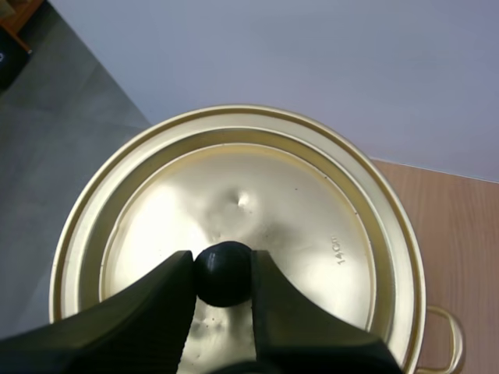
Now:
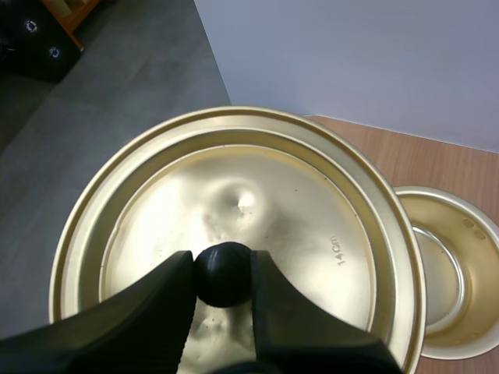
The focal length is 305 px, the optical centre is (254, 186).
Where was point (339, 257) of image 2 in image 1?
moved
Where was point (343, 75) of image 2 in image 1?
[245, 92]
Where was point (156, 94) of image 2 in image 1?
[111, 97]
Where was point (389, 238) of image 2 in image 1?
moved
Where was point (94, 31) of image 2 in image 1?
[43, 31]
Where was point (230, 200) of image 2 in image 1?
moved
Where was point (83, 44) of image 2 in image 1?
[30, 45]
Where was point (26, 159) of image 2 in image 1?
out of view
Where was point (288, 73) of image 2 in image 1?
[190, 91]
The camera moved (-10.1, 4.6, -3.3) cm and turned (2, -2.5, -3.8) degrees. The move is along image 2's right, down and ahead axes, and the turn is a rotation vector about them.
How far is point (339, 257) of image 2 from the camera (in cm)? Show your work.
Match in image 1: it moved, so can't triangulate
Estimated depth ≈ 13.8 cm
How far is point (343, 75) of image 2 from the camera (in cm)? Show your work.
Match in image 1: (245, 92)
Lens distortion: small
Without the rotation = (245, 92) rotated by (-2, 2.5, 3.8) degrees = (264, 104)
Disparity in x = 264 - 343 = -79 px
Pixels from centre = 264 - 254 = 10 px
Depth = (focal length × move right - pixels from centre × move ahead) / disparity = (305 × (-10.1) - 10 × (-3.3)) / (-79) = (-3080.5 - (-33)) / (-79) = -3047.5 / (-79) = 38.6 cm
